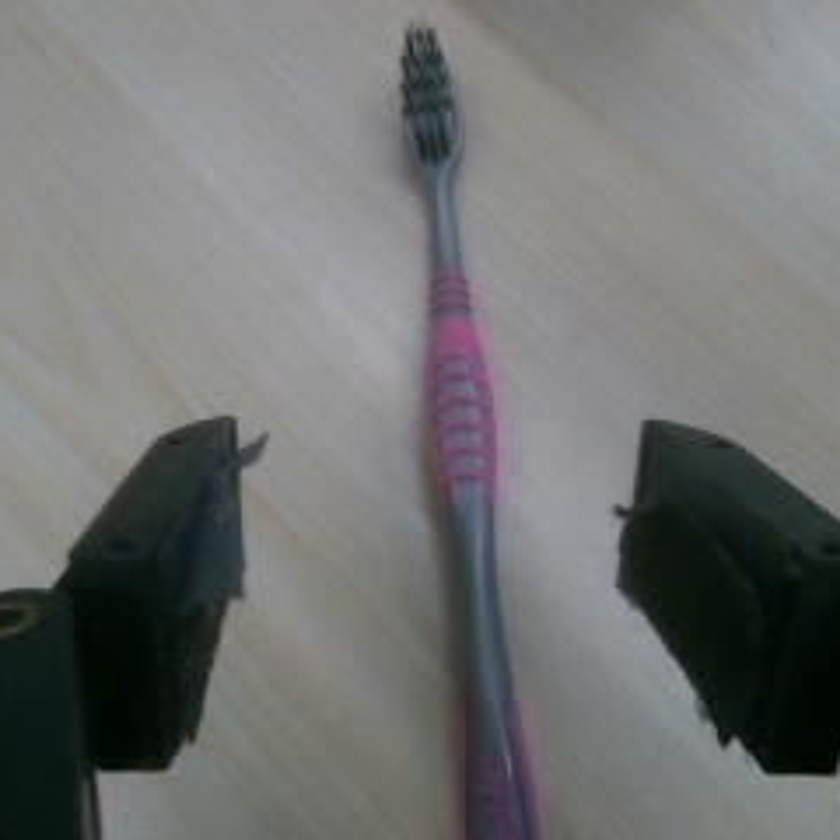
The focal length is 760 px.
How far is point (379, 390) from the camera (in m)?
0.158
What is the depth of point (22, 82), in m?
0.179
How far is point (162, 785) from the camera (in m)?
0.137
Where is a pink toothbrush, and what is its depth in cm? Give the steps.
Pixel: (456, 379)
Opposite edges: (432, 436), (495, 430)
Span in the image = √((495 - 432)² + (436 - 430)²) = 63 px
Actual span ≈ 1.3 cm
Depth = focal length × actual span / span in the image = 760 × 1.3 / 63 = 15.7 cm
